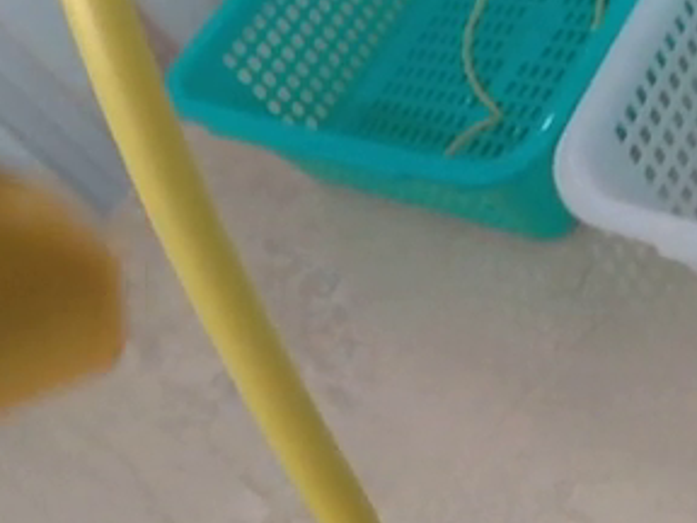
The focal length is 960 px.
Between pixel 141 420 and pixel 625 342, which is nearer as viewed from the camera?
pixel 625 342

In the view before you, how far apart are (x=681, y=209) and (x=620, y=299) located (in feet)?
0.183

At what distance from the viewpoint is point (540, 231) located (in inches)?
19.14

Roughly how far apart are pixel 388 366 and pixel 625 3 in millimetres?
218

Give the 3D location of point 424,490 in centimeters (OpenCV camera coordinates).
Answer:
(3.7, 10.8, 45.2)

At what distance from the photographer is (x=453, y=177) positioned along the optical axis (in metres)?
0.407

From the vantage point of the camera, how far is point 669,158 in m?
0.417

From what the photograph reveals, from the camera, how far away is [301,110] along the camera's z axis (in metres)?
0.611

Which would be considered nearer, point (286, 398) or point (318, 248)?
point (286, 398)

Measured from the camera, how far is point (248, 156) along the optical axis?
0.663m

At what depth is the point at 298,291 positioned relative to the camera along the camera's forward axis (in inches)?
22.33

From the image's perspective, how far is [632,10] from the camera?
0.406 m

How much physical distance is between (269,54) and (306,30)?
1.24 inches

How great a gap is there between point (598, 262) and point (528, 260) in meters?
0.039

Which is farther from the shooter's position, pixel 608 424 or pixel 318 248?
pixel 318 248

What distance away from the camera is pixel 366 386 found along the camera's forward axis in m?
0.504

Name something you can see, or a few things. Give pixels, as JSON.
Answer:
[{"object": "yellow cable", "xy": [163, 158]}]

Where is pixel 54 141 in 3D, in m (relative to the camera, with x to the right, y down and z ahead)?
(-0.217, -0.089, 0.735)
